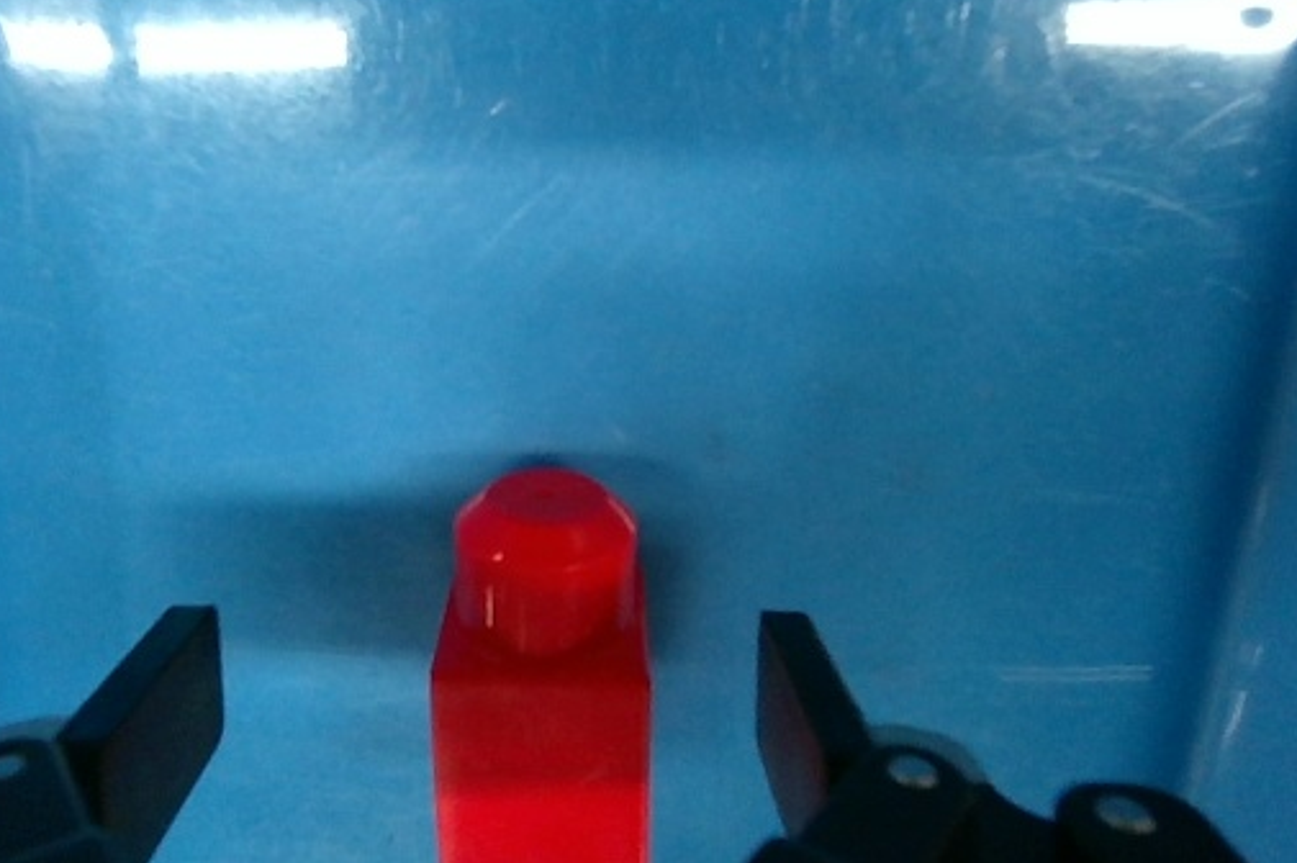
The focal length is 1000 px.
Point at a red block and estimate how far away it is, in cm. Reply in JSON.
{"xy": [543, 753], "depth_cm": 13.6}
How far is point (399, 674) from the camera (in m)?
0.17
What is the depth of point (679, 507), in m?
0.16
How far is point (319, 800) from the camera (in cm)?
17.9
